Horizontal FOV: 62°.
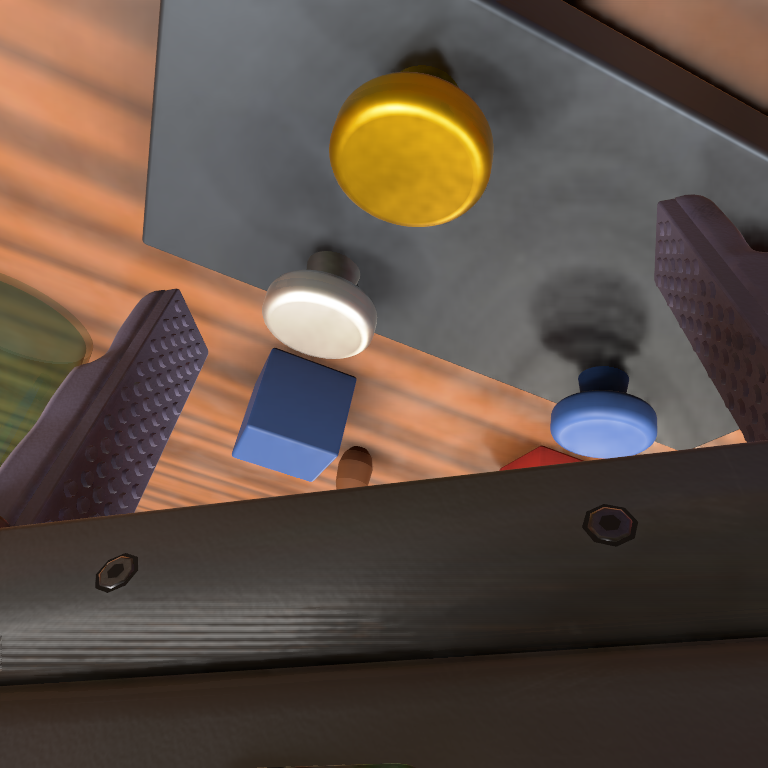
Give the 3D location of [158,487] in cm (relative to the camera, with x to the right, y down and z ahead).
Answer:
(-21.8, 10.0, 61.1)

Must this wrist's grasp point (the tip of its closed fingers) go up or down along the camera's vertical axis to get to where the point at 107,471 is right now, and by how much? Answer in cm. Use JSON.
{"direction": "down", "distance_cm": 4.0}

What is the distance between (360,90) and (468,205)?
0.037m

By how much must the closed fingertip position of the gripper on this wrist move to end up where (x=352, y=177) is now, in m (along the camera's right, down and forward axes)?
(-0.014, -0.027, 0.006)

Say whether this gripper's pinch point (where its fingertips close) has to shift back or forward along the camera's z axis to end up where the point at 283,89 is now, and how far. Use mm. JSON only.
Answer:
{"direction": "forward", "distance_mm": 21}

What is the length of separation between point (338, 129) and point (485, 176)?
3.6 centimetres

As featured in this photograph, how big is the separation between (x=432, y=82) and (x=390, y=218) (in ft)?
0.120

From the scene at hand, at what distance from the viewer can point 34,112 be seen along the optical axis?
233mm

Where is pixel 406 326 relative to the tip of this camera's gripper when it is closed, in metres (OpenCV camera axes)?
(0.003, 0.001, 0.105)

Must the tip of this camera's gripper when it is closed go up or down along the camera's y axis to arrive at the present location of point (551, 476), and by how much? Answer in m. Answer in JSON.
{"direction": "down", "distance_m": 0.033}

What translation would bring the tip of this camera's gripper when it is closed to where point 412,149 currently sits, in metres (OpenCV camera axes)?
(0.000, -0.030, -0.004)

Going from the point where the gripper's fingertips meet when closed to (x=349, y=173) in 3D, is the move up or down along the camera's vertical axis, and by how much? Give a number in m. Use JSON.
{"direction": "up", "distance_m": 0.028}

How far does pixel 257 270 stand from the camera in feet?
0.797

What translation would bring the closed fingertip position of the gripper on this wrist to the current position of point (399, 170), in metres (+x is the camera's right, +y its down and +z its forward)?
(-0.003, -0.028, 0.002)

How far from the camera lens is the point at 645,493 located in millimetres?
60

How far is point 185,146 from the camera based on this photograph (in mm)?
196

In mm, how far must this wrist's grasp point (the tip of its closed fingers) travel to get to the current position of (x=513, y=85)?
58

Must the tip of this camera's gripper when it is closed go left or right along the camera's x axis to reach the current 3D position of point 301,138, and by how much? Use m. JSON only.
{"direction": "left", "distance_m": 0.030}

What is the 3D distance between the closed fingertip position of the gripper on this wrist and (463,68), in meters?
0.056

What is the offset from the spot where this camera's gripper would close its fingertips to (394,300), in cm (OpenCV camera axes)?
(-0.2, -0.8, 9.2)
